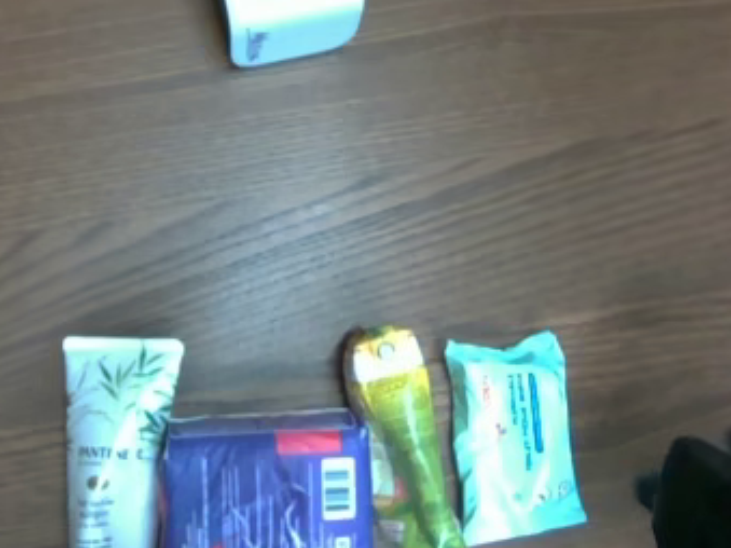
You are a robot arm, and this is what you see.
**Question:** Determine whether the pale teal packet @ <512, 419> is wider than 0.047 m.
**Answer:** yes

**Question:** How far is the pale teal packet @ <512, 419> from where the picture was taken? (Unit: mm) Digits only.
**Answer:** 435

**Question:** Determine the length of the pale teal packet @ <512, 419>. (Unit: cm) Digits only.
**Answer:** 11.5

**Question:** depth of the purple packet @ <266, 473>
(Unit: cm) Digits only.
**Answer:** 39.2

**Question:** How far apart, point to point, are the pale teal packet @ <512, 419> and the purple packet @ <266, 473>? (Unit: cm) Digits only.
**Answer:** 16.0

